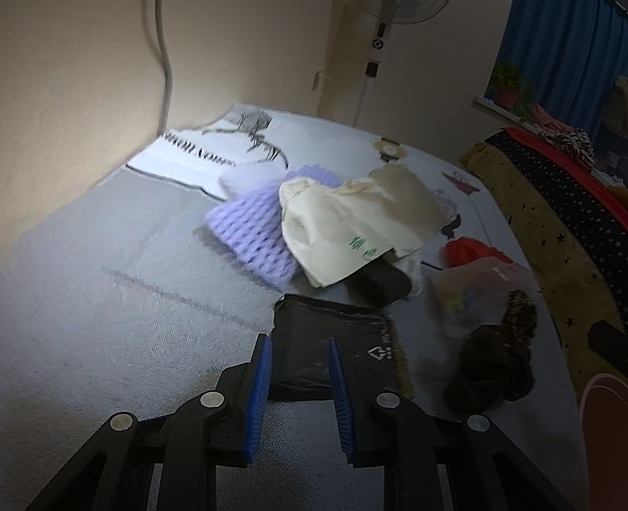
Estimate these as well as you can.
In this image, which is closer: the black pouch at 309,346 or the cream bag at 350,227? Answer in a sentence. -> It's the black pouch.
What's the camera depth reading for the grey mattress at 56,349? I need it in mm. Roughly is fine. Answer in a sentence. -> It's roughly 121 millimetres from the lens.
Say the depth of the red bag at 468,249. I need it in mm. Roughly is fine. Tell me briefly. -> About 260 millimetres from the camera.
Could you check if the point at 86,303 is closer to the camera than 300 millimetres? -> yes
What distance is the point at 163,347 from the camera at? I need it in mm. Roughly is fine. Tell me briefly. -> Estimated at 148 millimetres.
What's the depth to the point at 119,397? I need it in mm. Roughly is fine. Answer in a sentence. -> Its depth is about 118 millimetres.
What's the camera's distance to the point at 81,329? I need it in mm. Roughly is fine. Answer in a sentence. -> Its depth is about 136 millimetres.
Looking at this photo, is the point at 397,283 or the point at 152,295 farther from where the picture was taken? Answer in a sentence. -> The point at 397,283 is more distant.
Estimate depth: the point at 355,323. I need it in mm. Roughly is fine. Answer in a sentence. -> The depth is 187 millimetres.
